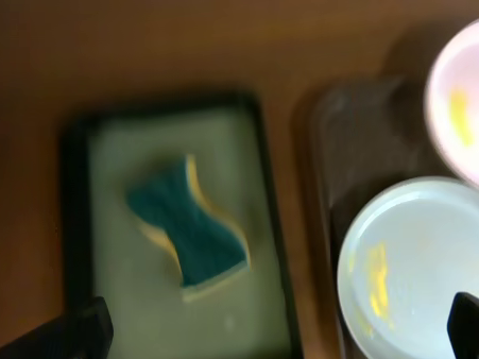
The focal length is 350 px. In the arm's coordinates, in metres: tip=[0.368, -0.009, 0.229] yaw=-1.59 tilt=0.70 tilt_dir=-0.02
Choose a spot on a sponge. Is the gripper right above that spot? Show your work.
Sponge: pixel (202, 239)
Where the gripper would land: (280, 287)
Error right in the picture ≈ -0.069 m
Error up in the picture ≈ 0.041 m
Picture right, in the arm's axes = (cos(yaw), sin(yaw)) = (cos(-1.59), sin(-1.59)) = (-0.019, -1.000)
Picture up, in the arm's axes = (-sin(yaw), cos(yaw)) = (1.000, -0.019)
Move = error right × picture right + error up × picture up = -0.069 × (-0.019, -1.000) + 0.041 × (1.000, -0.019) = (0.042, 0.068) m
New position = tip + move = (0.368, -0.009) + (0.042, 0.068) = (0.410, 0.059) m
Length of the move = √(0.042² + 0.068²) = 0.080 m
Lined up (within 0.02 m)? 0.080 ≥ 0.02, so no
